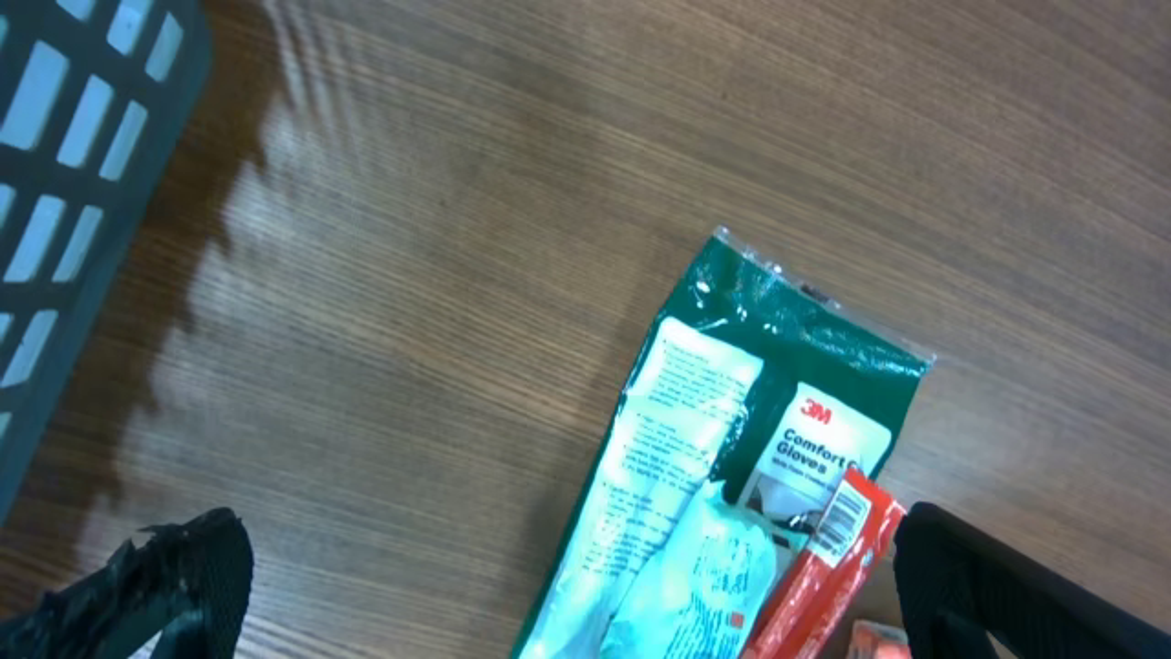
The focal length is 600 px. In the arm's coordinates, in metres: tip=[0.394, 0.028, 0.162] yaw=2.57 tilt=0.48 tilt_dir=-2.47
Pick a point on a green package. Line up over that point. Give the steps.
Green package: at (765, 396)
Going straight down, the gripper lands at: (521, 405)
Offset right in the picture ≈ 0.109 m
Offset up in the picture ≈ 0.004 m
Picture right, in the arm's axes = (cos(yaw), sin(yaw)) = (cos(2.57), sin(2.57)) = (-0.841, 0.541)
Picture up, in the arm's axes = (-sin(yaw), cos(yaw)) = (-0.541, -0.841)
Move = offset right * picture right + offset up * picture up = 0.109 * (-0.841, 0.541) + 0.004 * (-0.541, -0.841) = (-0.094, 0.056) m
Goal = tip + move = (0.394, 0.028) + (-0.094, 0.056) = (0.300, 0.084) m
Length of the move = sqrt((-0.094)^2 + 0.056^2) = 0.109 m
Lined up before the move (within 0.02 m)? 0.109 >= 0.02, so no
